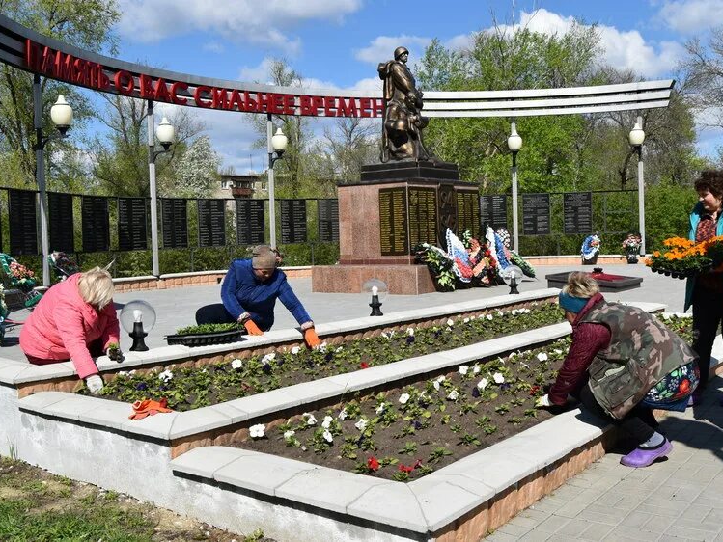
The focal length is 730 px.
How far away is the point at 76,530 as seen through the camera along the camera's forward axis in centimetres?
402

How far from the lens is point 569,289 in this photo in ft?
15.4

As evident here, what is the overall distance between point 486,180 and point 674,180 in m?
12.0

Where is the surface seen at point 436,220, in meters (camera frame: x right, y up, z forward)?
(1.60, 1.08, 15.42)

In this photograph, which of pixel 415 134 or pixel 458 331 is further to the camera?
pixel 415 134

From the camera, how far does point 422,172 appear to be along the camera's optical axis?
15393 mm

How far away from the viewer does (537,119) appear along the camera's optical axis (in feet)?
105

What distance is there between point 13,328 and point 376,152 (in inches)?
1557

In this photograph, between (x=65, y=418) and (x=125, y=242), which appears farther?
(x=125, y=242)

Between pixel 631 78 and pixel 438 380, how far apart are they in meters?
39.8

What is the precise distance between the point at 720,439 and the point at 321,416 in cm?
289

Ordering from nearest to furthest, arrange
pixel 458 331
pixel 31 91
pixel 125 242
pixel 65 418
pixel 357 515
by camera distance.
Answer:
pixel 357 515
pixel 65 418
pixel 458 331
pixel 125 242
pixel 31 91

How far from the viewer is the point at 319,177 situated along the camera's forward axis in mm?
45210

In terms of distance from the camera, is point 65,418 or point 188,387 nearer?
point 65,418

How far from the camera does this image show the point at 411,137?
16.0 m

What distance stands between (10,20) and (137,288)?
7.02 metres

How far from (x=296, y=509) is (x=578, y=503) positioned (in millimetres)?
1605

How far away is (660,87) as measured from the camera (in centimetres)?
2258

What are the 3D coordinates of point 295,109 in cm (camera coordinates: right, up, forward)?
(-196, 486, 2209)

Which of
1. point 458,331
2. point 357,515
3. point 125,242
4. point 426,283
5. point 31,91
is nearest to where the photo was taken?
point 357,515

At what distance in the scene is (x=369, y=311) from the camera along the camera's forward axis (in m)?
11.6

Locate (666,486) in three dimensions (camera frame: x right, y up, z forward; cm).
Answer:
(182, -129, 424)

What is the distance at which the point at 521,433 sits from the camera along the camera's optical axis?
4.59 metres
